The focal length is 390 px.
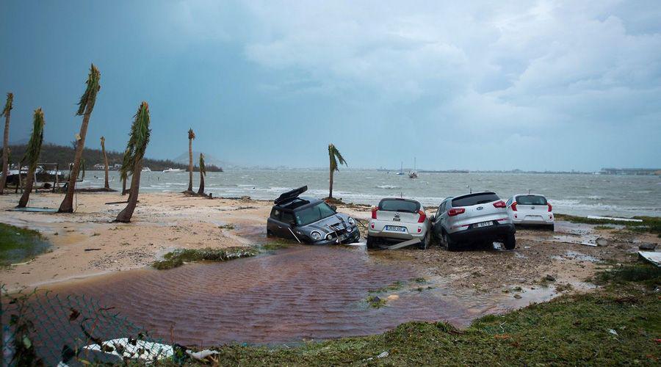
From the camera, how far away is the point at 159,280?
26.7 feet

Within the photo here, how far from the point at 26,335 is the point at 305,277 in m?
5.82

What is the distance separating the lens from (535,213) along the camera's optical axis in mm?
16094

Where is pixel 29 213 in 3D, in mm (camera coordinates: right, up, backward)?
(-13584, -1340, -17609)

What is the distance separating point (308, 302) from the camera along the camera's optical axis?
21.5 ft

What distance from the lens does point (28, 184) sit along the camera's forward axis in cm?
1998

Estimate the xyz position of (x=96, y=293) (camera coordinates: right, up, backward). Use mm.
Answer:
(-4279, -2008, -7148)

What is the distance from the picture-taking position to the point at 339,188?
64.9 m

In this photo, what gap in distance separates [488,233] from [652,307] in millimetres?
5628

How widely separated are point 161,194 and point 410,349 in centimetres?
3721

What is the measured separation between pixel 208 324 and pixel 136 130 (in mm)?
12881

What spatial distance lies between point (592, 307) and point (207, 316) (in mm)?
5412

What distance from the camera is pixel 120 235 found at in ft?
42.7

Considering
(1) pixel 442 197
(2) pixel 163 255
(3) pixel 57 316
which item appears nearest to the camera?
(3) pixel 57 316

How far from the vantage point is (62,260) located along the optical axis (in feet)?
30.9

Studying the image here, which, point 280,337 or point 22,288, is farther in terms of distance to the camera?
point 22,288

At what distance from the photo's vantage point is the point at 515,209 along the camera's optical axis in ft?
53.5

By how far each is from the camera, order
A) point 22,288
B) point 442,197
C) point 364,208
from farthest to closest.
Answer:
1. point 442,197
2. point 364,208
3. point 22,288

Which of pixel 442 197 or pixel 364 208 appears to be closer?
pixel 364 208

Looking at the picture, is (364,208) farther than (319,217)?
Yes

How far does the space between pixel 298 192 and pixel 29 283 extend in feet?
29.9

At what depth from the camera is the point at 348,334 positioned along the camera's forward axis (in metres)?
5.09

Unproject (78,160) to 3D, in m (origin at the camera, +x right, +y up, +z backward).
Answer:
(-11.62, 1.07, -18.00)
